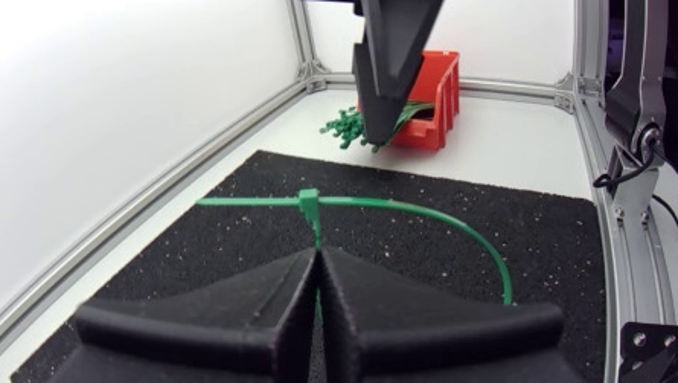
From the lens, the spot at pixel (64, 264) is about forty centimetres away.
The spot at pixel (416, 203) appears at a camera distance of forty-six centimetres.
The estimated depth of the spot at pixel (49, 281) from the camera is thirty-eight centimetres.
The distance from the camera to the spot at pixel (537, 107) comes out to sixty-six centimetres.
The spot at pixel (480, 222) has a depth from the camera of forty-one centimetres.
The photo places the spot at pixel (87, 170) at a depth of forty-six centimetres.
